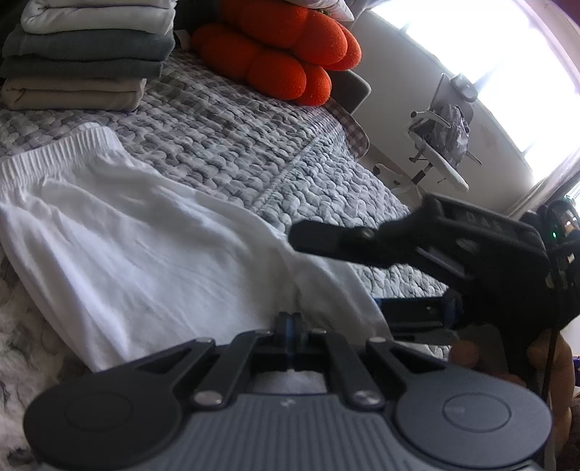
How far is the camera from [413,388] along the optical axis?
0.061 metres

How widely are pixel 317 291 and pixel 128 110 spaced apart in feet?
0.993

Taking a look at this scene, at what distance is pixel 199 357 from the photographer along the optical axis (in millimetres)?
84

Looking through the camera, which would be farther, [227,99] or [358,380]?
[227,99]

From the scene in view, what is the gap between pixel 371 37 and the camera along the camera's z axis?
63.11 inches

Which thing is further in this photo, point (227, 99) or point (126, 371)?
point (227, 99)

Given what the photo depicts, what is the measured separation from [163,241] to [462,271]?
0.571 ft

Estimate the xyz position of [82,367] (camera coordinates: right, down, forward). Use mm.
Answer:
(-108, 59, 104)

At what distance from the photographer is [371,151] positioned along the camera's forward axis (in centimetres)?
218.4

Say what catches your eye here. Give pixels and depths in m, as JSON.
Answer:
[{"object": "orange cushion", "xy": [285, 57], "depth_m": 0.458}, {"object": "grey quilted cover", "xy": [232, 138], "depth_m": 0.321}, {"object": "office chair", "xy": [446, 166], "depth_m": 1.446}, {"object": "white garment", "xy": [137, 246], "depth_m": 0.154}]

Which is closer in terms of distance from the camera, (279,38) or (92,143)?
(92,143)

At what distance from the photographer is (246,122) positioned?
352 millimetres

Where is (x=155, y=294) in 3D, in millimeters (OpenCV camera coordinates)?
(-72, 21, 135)

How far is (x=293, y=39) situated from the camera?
0.425 metres

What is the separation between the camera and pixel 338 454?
0.043 m

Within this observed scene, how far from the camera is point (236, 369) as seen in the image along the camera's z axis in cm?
7.8

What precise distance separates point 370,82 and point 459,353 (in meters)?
2.367

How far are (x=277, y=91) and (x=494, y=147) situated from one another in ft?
7.861
